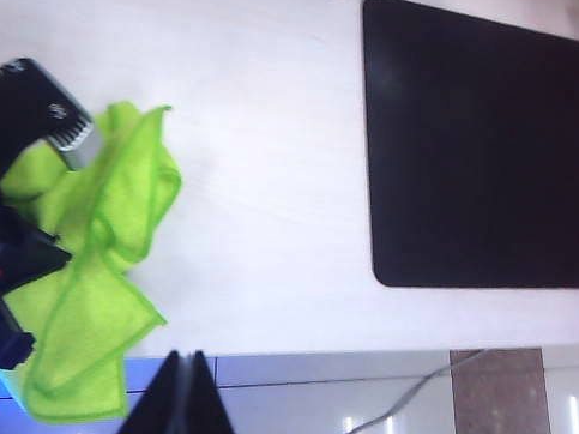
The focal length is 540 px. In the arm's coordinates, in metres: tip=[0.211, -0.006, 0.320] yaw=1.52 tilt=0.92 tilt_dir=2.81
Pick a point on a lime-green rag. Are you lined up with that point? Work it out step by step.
Lime-green rag: pixel (86, 314)
Spot straight below the gripper: (74, 331)
Gap right in the image ≈ 0.006 m
Gap up in the image ≈ 0.009 m
Image right, in the arm's axes = (cos(yaw), sin(yaw)) = (cos(1.52), sin(1.52)) = (0.051, 0.999)
Image up, in the arm's axes = (-sin(yaw), cos(yaw)) = (-0.999, 0.051)
Move = gap right * image right + gap up * image up = 0.006 * (0.051, 0.999) + 0.009 * (-0.999, 0.051) = (-0.009, 0.006) m
Goal = tip + move = (0.211, -0.006) + (-0.009, 0.006) = (0.202, 0.000) m
Length of the move = sqrt((-0.009)^2 + 0.006^2) = 0.011 m
Lined up (within 0.02 m)? 0.011 < 0.02, so yes
